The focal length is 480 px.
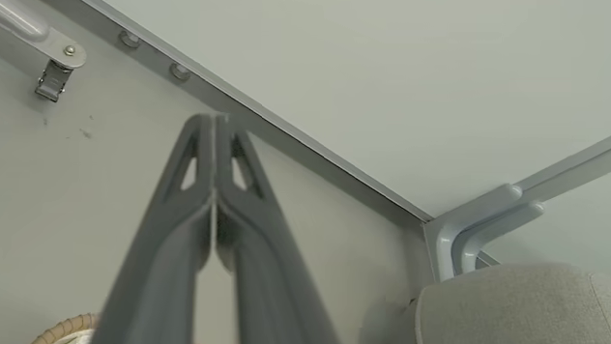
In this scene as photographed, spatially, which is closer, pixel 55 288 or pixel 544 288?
pixel 55 288

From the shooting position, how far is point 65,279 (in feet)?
1.624

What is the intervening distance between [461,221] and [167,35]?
62.8 centimetres

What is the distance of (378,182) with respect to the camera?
902 mm

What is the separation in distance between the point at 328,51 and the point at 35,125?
16.32 inches

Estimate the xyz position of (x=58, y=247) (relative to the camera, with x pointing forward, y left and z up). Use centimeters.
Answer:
(50.2, 27.4, -8.9)

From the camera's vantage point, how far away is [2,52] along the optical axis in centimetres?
54.4

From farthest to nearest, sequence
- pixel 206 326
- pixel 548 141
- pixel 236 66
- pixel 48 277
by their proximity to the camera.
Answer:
pixel 548 141, pixel 236 66, pixel 206 326, pixel 48 277

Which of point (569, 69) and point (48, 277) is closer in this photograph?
point (48, 277)

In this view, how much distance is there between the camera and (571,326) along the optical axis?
0.596m

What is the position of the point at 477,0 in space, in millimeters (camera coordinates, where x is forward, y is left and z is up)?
(624, -215, 218)

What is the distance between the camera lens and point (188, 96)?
77.0 centimetres

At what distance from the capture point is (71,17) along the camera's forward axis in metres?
0.655

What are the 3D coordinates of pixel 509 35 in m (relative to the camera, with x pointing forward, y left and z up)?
(0.665, -0.266, 0.182)

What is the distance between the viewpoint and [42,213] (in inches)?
19.78

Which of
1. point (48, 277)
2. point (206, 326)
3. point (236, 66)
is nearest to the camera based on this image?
point (48, 277)

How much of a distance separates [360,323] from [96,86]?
549 mm

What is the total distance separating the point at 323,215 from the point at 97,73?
0.461 meters

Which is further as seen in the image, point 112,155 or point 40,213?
point 112,155

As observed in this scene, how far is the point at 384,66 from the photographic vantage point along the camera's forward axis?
703 millimetres

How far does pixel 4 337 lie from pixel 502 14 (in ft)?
2.247

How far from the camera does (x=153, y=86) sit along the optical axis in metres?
0.720

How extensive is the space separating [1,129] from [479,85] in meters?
0.653
